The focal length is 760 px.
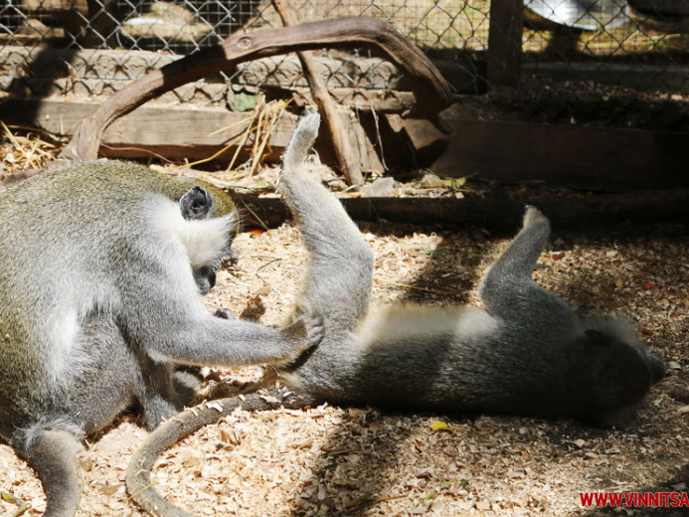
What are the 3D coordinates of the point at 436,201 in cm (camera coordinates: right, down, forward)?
(72, -45, 595)

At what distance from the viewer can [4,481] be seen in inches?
135

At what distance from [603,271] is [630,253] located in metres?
0.39

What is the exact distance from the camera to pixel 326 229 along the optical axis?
3.95 meters

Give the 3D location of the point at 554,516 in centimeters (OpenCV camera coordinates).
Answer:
(84, 104, 308)

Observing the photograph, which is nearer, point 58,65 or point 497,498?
point 497,498

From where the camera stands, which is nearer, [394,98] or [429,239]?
[429,239]

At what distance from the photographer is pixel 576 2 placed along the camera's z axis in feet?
26.1

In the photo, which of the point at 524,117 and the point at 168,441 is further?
the point at 524,117

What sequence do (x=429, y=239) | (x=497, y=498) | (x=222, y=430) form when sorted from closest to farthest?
(x=497, y=498)
(x=222, y=430)
(x=429, y=239)

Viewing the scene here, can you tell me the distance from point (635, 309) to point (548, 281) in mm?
598

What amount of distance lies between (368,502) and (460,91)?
479 cm

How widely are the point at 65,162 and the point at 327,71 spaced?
8.76ft

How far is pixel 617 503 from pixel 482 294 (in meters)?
1.33

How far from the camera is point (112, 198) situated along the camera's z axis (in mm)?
3636

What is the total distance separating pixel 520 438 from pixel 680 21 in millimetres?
6139

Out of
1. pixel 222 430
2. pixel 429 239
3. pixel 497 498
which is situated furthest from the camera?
pixel 429 239

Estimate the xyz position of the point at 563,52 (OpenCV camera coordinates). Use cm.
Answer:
(220, -207, 771)

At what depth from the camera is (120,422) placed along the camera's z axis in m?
4.00

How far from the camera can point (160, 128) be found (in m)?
6.98

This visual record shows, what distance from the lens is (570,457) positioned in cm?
352

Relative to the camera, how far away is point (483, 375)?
3767 mm

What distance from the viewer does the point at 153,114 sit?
6960 mm
